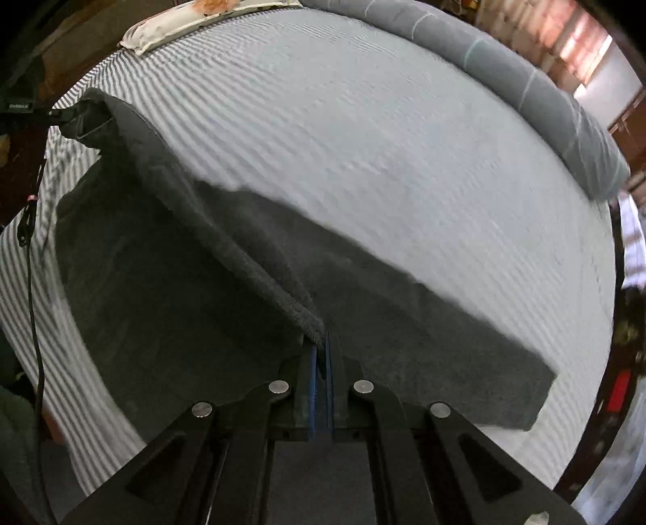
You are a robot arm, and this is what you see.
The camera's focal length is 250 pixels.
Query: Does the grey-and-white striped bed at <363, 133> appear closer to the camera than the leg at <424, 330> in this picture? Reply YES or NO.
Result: NO
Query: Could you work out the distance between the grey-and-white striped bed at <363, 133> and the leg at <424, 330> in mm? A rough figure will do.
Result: Roughly 254 mm
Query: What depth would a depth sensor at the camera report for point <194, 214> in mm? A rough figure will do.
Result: Roughly 114 mm
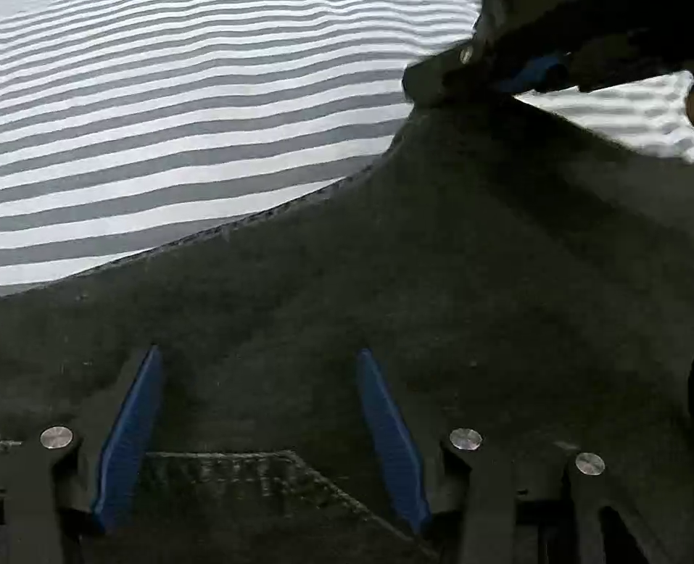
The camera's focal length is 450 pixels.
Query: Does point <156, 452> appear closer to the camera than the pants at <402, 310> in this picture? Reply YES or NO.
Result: YES
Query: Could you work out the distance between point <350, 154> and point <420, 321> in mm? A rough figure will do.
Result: Roughly 81 mm
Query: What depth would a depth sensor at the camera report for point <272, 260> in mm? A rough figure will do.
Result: Roughly 138 mm
